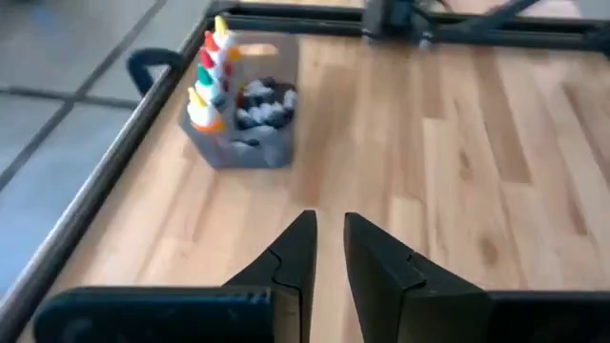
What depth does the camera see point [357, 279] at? 8.7 centimetres
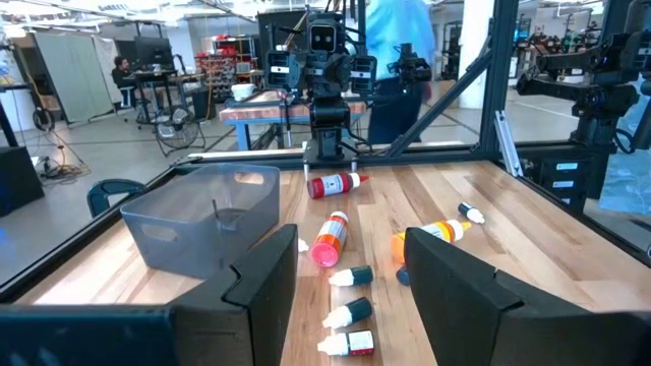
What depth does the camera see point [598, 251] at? 40.1 centimetres
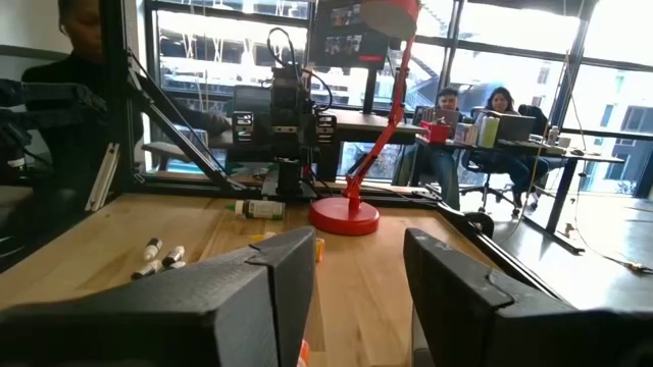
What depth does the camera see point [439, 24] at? 326.3 centimetres
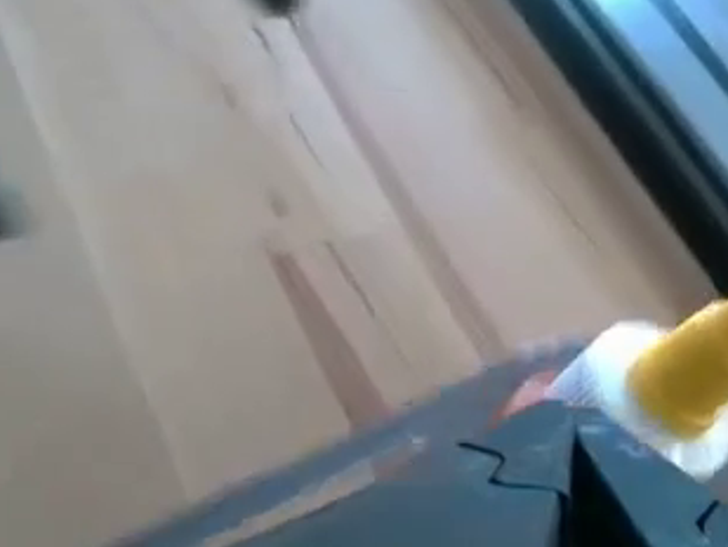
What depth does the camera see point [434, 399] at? 21.7 centimetres
